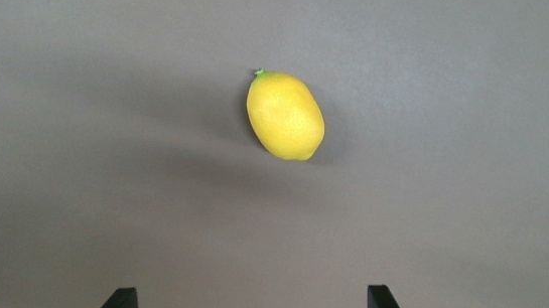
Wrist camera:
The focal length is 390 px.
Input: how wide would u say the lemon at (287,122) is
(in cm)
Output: 6.6 centimeters
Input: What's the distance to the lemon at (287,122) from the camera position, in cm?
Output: 34.1 centimeters
